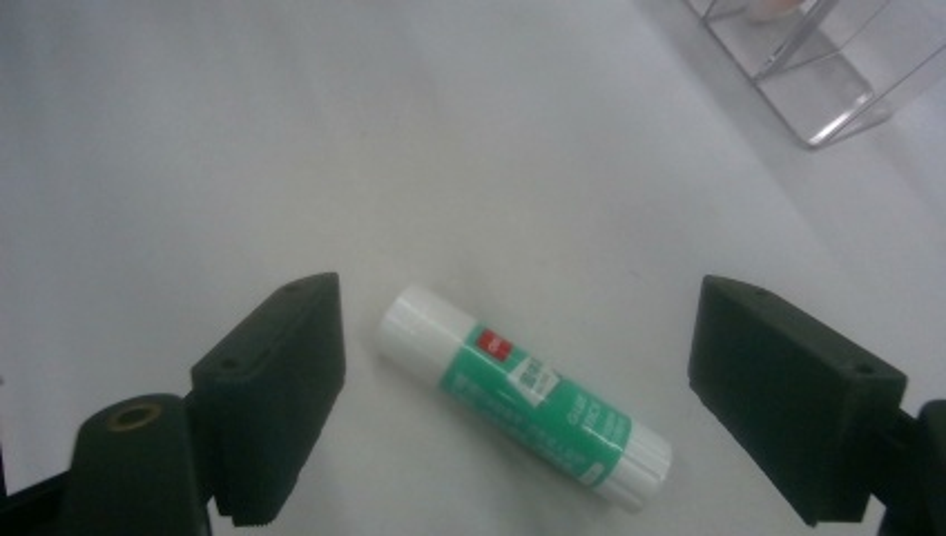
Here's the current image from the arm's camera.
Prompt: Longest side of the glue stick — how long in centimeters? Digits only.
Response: 9.5

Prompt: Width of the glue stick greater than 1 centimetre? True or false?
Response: true

